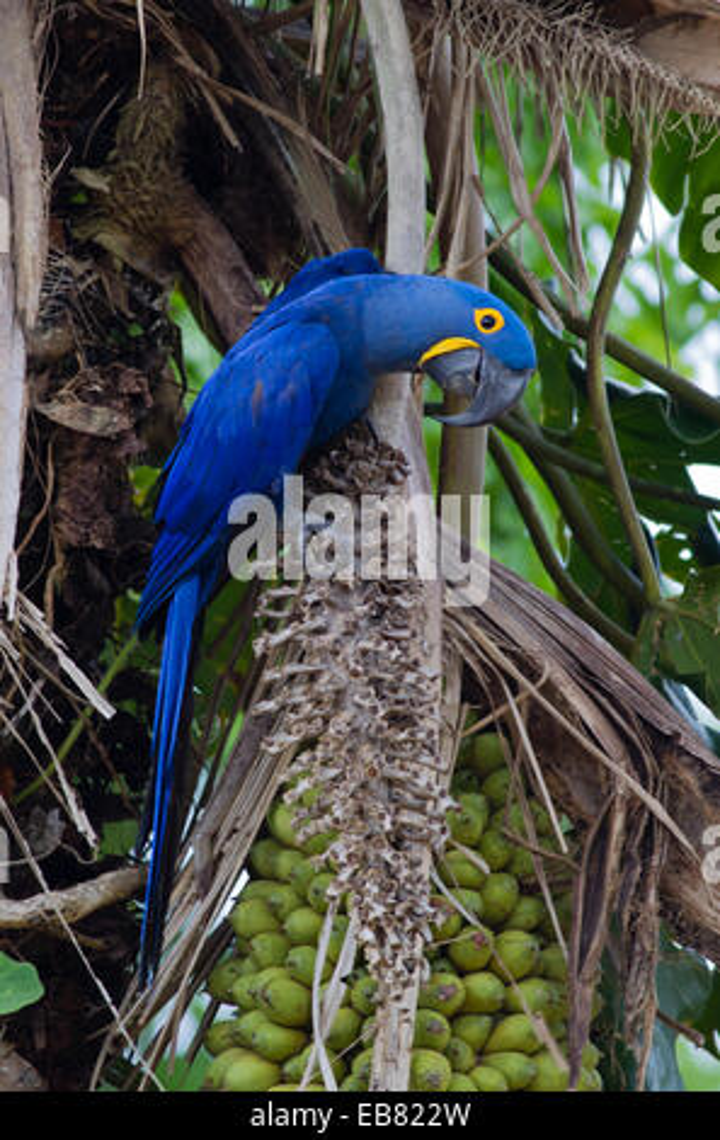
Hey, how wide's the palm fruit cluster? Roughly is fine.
0.4 m
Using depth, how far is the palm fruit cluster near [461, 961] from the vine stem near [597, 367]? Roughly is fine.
0.8 m
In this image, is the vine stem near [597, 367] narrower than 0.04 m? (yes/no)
yes
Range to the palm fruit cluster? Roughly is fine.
2.2 m
